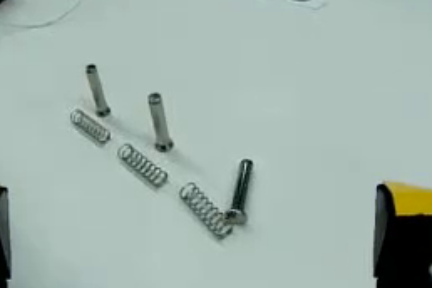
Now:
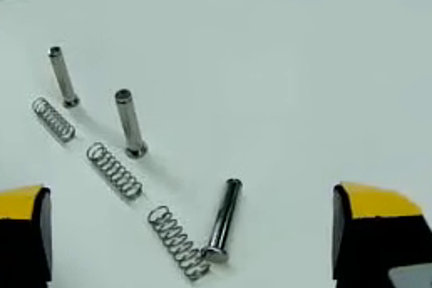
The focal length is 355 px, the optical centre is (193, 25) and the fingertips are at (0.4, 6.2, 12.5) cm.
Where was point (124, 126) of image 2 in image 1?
[155, 124]
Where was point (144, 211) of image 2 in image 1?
[174, 191]
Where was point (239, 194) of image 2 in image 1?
[252, 171]
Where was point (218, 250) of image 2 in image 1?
[239, 212]
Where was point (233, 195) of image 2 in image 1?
[247, 171]
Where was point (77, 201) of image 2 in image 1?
[111, 194]
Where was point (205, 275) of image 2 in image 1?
[229, 234]
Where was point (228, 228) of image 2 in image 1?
[245, 197]
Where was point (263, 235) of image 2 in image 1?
[274, 200]
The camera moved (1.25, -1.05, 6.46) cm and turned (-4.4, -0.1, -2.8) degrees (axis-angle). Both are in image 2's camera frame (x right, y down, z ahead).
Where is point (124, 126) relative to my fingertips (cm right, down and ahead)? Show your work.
Match in image 1: (155, 124)
Lens distortion: small
Without the rotation = (155, 124) rotated by (4.4, 0.1, 2.8) degrees = (152, 93)
Shift in y = 93 − 126 = -33 px
Pixels from centre = 93 − 25 = 68 px
Depth = (focal length × move down − pixels from centre × move ahead) / shift = (355 × (-1.05) − 68 × 6.46) / (-33) = (-372.75 − 439.28) / (-33) = -812.03 / (-33) = 24.6 cm
Right of the camera ≈ -5.0 cm
Down from the camera ≈ 7.3 cm
From the fingertips = (right, down, depth) − fingertips = (-5.0, 7.3, 24.6) − (0.4, 6.2, 12.5) = (-5.4, 1.1, 12.1) cm
Would the fingertips close on that exact spot? no
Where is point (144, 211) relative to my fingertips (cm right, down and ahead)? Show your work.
Match in image 1: (174, 191)
Lens distortion: too large to triangulate
Estimated depth ≈ 20.8 cm
Right of the camera ≈ -3.2 cm
Down from the camera ≈ 12.2 cm
From the fingertips = (right, down, depth) − fingertips = (-3.2, 12.2, 20.8) − (0.4, 6.2, 12.5) = (-3.6, 6.0, 8.3) cm
Would the fingertips close on that exact spot? no
